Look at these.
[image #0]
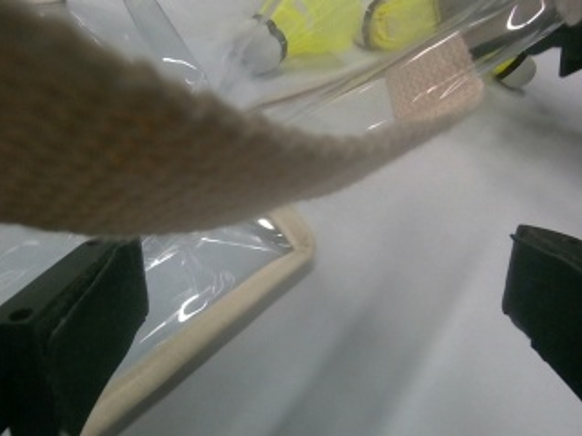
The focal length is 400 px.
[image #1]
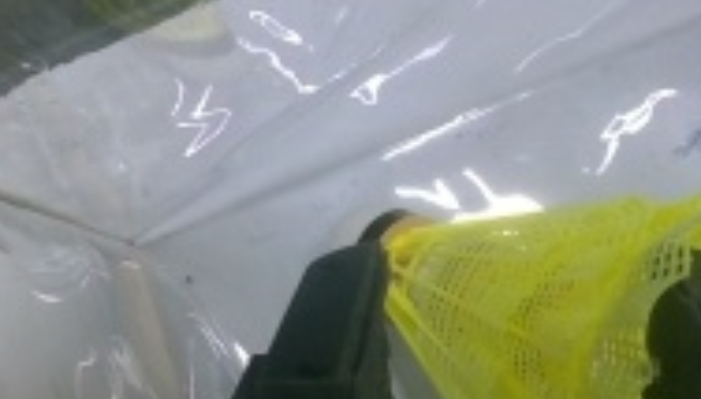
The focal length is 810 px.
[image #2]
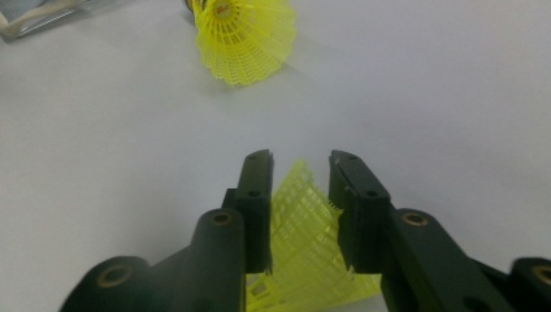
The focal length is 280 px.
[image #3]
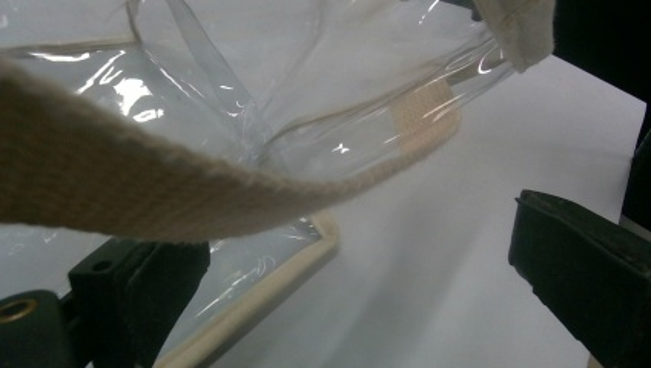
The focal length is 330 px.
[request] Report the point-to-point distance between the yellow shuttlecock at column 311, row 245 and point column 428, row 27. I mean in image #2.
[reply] About 8.1 inches.
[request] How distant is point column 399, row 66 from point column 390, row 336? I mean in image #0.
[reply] About 4.1 inches.
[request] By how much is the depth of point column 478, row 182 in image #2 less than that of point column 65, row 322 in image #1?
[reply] 2.9 inches.
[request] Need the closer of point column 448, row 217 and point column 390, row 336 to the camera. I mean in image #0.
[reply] Point column 390, row 336.
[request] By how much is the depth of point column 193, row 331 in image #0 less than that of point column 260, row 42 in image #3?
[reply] 7.5 inches.
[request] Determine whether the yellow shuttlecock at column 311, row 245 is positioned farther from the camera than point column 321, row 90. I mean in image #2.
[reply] No.
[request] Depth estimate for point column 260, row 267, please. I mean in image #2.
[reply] About 3.1 inches.
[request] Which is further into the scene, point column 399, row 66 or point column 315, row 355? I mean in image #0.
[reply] Point column 315, row 355.
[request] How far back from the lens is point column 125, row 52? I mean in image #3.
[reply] About 10.2 inches.
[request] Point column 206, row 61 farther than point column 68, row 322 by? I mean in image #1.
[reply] About 1.3 inches.
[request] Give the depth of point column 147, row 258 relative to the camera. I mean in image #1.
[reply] About 8.9 inches.
